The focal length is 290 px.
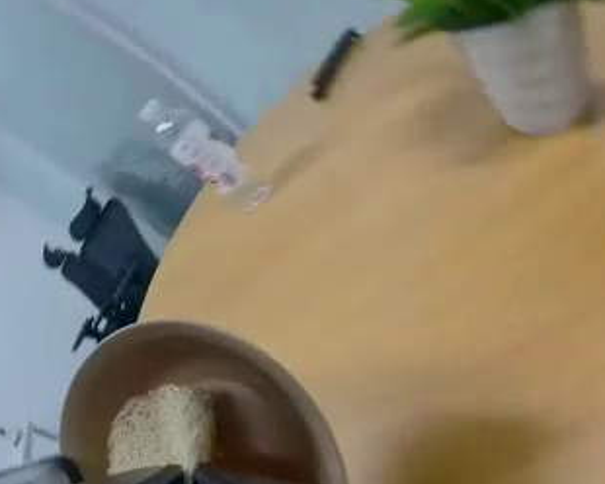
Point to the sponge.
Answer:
(155, 430)

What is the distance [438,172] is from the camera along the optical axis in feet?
0.914

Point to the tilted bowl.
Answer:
(260, 397)

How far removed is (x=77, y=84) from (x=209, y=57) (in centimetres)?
70.2

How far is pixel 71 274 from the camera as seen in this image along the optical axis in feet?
6.124

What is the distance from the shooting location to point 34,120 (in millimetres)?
1247

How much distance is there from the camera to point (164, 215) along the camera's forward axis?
1863mm

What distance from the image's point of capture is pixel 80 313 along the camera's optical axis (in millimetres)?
2290

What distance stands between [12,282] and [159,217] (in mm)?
1777

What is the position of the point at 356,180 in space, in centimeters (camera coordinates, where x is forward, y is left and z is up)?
(35.5, -6.1, 6.9)

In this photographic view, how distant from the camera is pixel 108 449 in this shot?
90mm

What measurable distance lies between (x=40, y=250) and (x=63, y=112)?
5.986 ft

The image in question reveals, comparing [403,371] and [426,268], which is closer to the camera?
[403,371]

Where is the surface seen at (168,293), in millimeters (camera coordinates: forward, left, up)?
(553, 270, -99)

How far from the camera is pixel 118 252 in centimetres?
144.4

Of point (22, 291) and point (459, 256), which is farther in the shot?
point (22, 291)

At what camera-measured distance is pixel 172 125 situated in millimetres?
396

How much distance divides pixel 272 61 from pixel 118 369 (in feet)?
3.254

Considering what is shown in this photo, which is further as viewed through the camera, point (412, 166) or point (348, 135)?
point (348, 135)
